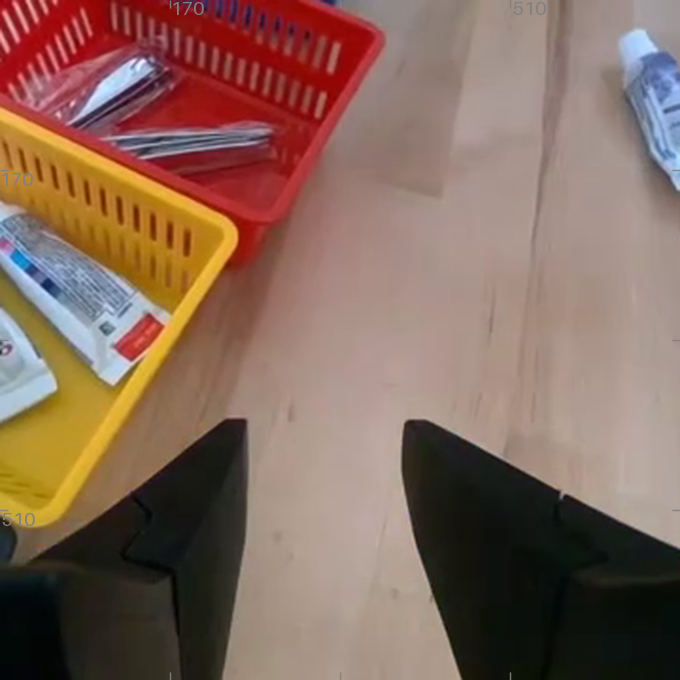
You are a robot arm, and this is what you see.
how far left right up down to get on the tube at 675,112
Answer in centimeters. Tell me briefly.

I'd say 19.2 cm to the right and 6.2 cm up.

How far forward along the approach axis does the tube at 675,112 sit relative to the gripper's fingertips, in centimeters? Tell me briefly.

Roughly 23.1 cm ahead of the tips.

